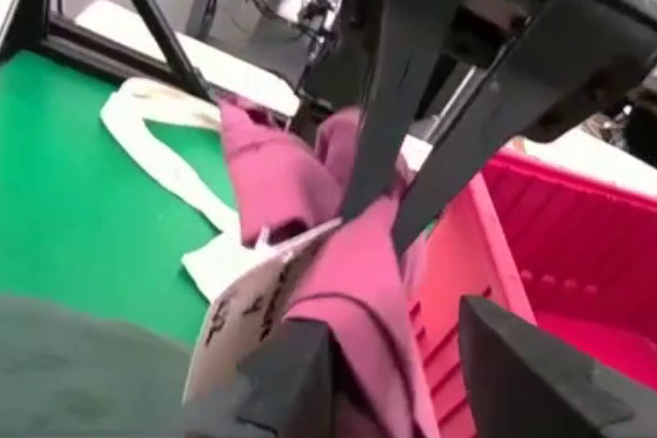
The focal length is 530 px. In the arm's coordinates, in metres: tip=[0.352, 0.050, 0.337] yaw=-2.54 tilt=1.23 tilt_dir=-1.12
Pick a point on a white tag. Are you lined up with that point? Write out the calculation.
White tag: at (244, 312)
Going straight down, the gripper lands at: (388, 329)
Error right in the image ≈ -0.026 m
Error up in the image ≈ 0.012 m
Image right, in the arm's axes = (cos(yaw), sin(yaw)) = (cos(-2.54), sin(-2.54)) = (-0.824, -0.566)
Image up, in the arm's axes = (-sin(yaw), cos(yaw)) = (0.566, -0.824)
Move = error right × image right + error up × image up = -0.026 × (-0.824, -0.566) + 0.012 × (0.566, -0.824) = (0.028, 0.005) m
New position = tip + move = (0.352, 0.050) + (0.028, 0.005) = (0.380, 0.055) m
Length of the move = √(0.028² + 0.005²) = 0.028 m
Lined up (within 0.02 m)? 0.028 ≥ 0.02, so no
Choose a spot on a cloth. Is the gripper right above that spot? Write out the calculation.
Cloth: at (292, 181)
Going straight down, the gripper lands at: (388, 329)
Error right in the image ≈ -0.022 m
Error up in the image ≈ 0.048 m
Image right, in the arm's axes = (cos(yaw), sin(yaw)) = (cos(-2.54), sin(-2.54)) = (-0.824, -0.566)
Image up, in the arm's axes = (-sin(yaw), cos(yaw)) = (0.566, -0.824)
Move = error right × image right + error up × image up = -0.022 × (-0.824, -0.566) + 0.048 × (0.566, -0.824) = (0.045, -0.027) m
New position = tip + move = (0.352, 0.050) + (0.045, -0.027) = (0.397, 0.023) m
Length of the move = √(0.045² + (-0.027)²) = 0.052 m
Lined up (within 0.02 m)? 0.052 ≥ 0.02, so no
